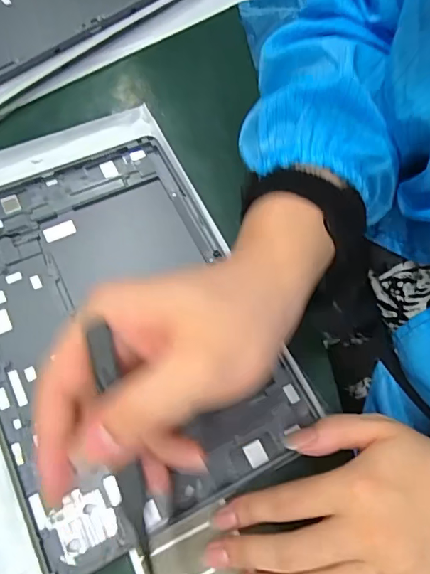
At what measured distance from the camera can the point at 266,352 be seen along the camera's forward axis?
202 millimetres

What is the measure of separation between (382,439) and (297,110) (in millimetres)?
191

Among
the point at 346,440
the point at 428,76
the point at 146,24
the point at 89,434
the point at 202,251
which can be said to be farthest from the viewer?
the point at 146,24

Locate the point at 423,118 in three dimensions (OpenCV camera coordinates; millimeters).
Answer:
(94, -74, 208)

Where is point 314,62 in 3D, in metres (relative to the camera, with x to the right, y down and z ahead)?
(0.060, -0.131, 0.284)

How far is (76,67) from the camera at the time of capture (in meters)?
0.419

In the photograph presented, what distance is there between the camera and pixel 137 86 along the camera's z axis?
41.1 cm

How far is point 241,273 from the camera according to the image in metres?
0.217

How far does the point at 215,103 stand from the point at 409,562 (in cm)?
35.9

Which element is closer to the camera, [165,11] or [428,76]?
[428,76]

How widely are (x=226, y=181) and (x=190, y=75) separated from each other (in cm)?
11.9

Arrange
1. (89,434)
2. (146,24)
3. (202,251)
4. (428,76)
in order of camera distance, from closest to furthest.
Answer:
(89,434)
(428,76)
(202,251)
(146,24)

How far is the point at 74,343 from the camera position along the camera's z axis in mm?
189

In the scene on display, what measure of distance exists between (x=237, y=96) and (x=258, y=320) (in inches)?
11.23

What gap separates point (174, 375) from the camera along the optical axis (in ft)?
0.603

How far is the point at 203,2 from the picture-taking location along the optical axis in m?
0.453

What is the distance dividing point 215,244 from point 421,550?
0.717 ft

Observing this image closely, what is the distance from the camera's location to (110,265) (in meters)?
0.333

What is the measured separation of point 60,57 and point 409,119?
1.041 ft

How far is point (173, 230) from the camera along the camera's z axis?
34.5 centimetres

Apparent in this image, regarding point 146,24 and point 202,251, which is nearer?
point 202,251

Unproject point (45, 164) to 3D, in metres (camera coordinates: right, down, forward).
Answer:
(-0.126, -0.092, 0.385)
